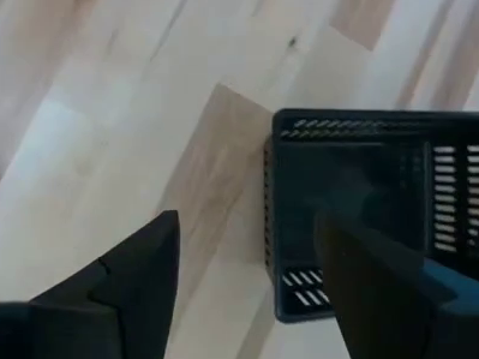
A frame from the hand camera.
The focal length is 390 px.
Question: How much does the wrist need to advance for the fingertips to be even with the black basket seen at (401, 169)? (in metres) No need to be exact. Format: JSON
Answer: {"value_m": 0.17}

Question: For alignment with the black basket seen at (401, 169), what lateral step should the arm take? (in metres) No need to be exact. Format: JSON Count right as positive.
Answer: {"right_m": 0.13}

